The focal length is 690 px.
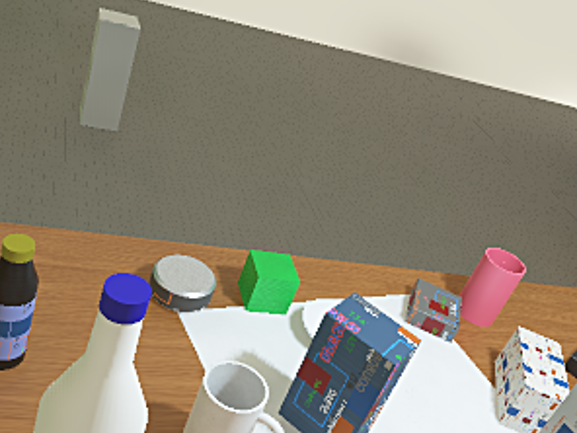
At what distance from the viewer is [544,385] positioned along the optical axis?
0.892m

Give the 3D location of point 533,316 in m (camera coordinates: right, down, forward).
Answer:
(0.417, 0.173, 1.177)

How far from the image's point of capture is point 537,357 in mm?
939

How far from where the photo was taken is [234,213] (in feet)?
9.627

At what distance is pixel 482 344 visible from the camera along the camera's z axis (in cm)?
105.8

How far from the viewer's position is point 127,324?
43.0 cm

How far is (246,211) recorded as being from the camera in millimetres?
2979

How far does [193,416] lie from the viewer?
2.251ft

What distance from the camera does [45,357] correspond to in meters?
0.755

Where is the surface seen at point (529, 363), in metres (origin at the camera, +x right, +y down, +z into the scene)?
(0.321, 0.198, 0.921)

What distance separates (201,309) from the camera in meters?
0.899
